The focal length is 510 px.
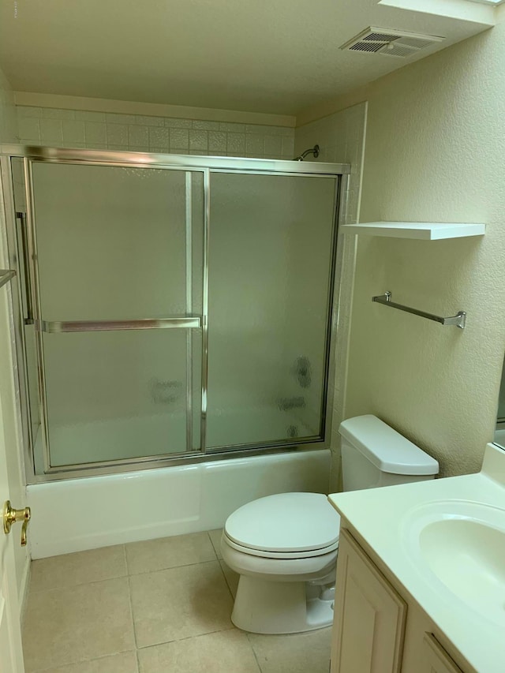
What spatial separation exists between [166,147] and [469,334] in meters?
1.98

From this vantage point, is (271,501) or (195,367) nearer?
(271,501)

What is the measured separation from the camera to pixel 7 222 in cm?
201

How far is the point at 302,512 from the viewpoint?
1.99 m

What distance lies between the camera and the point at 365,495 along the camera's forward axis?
1.42m

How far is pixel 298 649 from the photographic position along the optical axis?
1.89 m

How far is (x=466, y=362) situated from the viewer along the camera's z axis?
1.68m

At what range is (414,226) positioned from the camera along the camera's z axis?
1.69 metres

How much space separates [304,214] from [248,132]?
2.55 ft

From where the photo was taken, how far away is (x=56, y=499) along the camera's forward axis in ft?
7.58

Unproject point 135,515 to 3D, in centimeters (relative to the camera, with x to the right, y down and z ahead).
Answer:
(-56, 86, 246)

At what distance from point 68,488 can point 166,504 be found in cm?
47

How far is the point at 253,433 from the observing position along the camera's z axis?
2.71 m

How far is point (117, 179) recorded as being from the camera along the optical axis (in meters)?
2.23

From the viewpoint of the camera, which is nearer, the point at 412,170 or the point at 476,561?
the point at 476,561

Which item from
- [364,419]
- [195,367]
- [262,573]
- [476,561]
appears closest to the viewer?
[476,561]

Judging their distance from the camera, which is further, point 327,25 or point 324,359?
point 324,359

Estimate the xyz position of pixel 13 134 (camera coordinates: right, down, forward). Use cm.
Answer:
(-115, -97, 245)

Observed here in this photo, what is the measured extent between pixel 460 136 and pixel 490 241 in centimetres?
39

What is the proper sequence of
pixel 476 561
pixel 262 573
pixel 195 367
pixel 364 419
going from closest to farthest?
1. pixel 476 561
2. pixel 262 573
3. pixel 364 419
4. pixel 195 367

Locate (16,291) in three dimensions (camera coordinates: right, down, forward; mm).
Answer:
(-967, -185, 2096)

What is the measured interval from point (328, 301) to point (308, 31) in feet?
4.21

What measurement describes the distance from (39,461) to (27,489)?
13 centimetres
